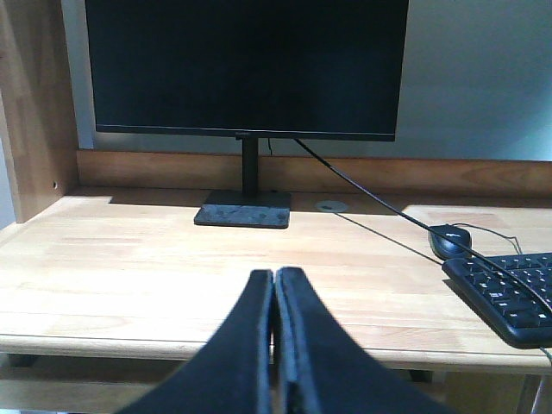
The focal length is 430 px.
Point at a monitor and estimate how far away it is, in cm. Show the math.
Position in the image: (246, 65)
Opposite edges: (95, 114), (397, 114)
Size in pixels = 397 - 95 = 302 px
Real size: about 53.1 cm
Depth = focal length * real size / size in pixels = 430 * 53.1 / 302 = 75.6 cm
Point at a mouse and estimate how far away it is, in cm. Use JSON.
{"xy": [451, 241], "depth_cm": 63.0}
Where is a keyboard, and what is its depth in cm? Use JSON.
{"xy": [508, 293], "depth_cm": 52.4}
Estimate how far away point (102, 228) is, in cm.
74.4
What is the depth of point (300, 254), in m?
0.67
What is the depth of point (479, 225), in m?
0.80
